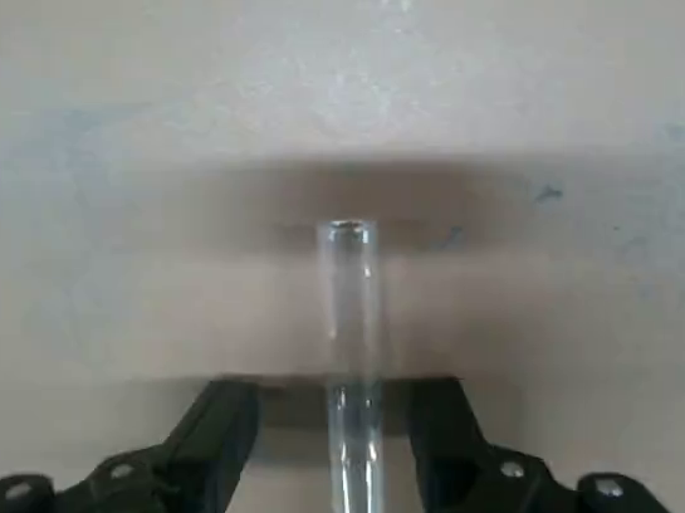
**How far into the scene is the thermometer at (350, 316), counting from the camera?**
16 centimetres

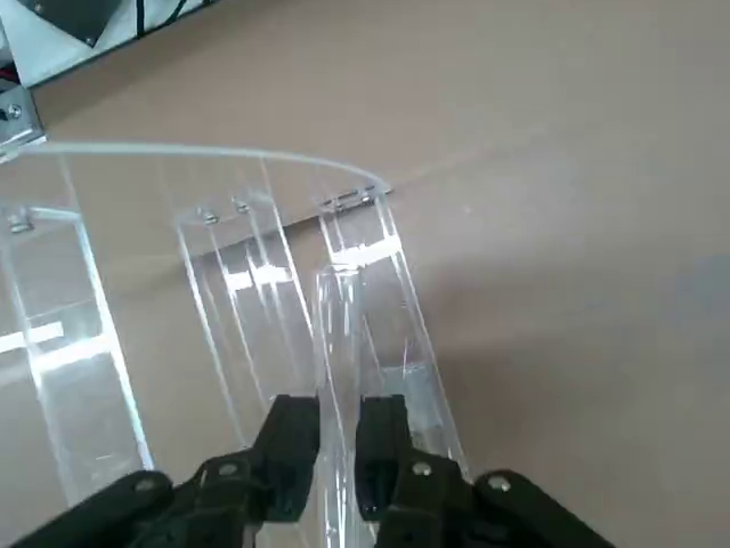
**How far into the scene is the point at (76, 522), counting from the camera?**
8 centimetres

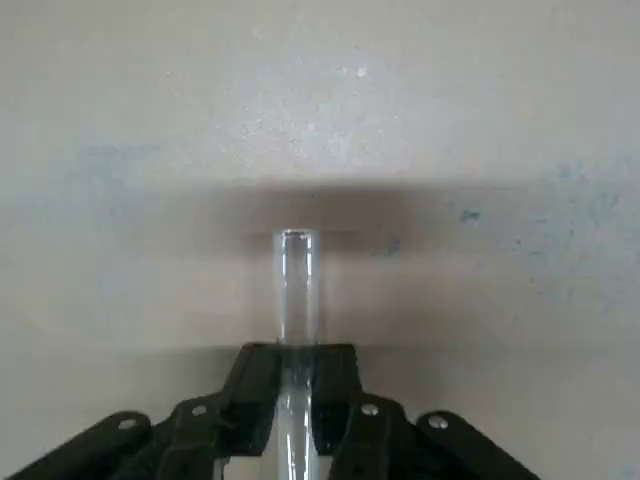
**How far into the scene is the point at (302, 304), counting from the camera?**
16 centimetres

